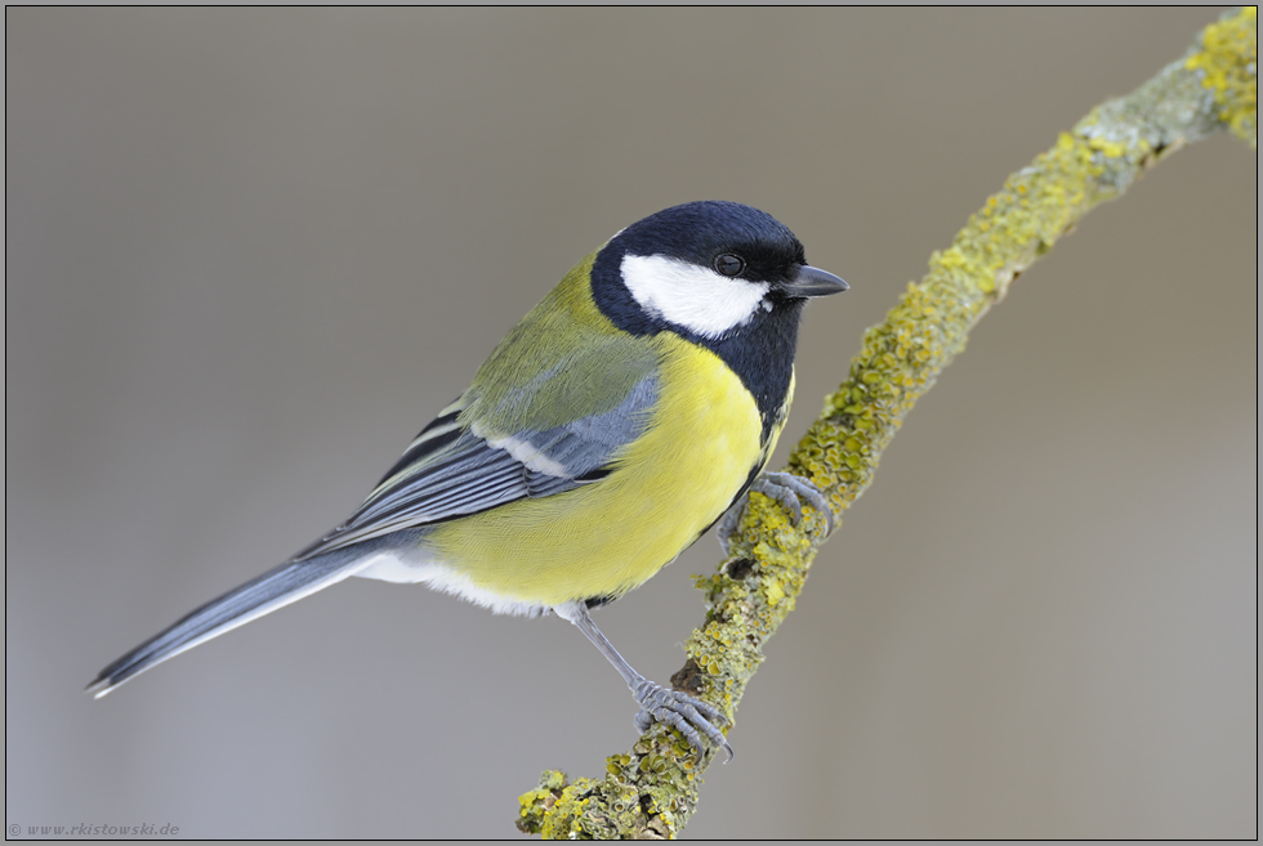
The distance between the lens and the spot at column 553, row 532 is 16.9 centimeters.
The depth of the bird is 16.9 centimeters.
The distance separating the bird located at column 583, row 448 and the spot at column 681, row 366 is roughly 1.9 centimeters.
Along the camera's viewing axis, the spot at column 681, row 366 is 16.8 centimeters out.
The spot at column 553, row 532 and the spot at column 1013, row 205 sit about 8.8 centimeters from each other.
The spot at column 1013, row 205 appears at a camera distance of 17.3 centimeters.
